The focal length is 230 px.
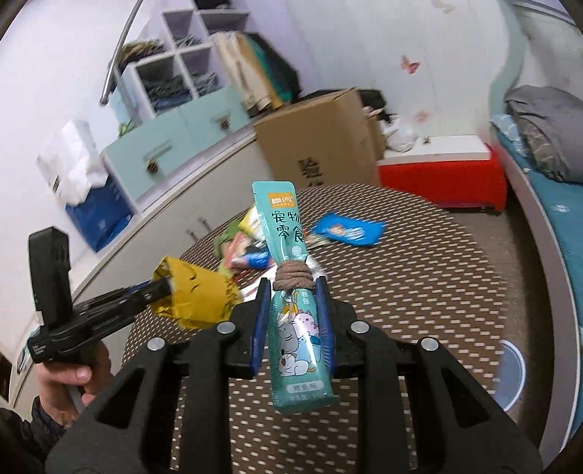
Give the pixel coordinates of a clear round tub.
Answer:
(511,374)

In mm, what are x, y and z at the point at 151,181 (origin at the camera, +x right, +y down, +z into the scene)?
(-542, -207, 760)

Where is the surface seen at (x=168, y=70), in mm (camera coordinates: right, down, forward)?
(-602, -800, 787)

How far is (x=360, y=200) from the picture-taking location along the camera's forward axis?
0.389m

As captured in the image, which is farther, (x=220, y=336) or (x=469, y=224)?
(x=469, y=224)

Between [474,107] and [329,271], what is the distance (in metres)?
1.499

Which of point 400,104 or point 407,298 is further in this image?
point 400,104

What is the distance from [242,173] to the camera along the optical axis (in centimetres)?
100.6

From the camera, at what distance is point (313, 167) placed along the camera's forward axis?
1.006 metres

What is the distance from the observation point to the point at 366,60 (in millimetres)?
1072

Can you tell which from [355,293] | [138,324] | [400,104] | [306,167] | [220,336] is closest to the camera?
[220,336]

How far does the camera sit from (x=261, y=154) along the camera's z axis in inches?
42.98

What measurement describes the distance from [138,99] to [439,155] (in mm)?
1490

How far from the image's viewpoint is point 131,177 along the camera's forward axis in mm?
689

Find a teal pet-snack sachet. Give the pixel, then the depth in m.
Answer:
(297,332), 0.095 m

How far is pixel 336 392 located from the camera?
0.169 metres

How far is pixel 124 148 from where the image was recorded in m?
0.645

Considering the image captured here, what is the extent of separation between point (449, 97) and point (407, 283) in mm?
1439

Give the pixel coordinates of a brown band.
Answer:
(293, 277)

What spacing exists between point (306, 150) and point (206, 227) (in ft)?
1.753
